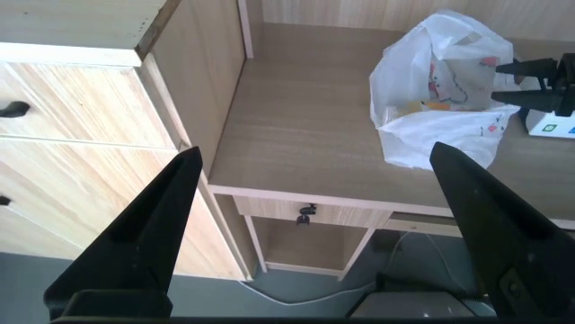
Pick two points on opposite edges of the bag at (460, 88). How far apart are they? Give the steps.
Real size ≈ 25.5 cm
Edge pixels: (370, 92), (517, 86)
Size in pixels = √((517 − 370)² + (92 − 86)²) = 147 px
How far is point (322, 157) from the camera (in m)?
0.509
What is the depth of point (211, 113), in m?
0.473
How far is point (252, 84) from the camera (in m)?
0.607
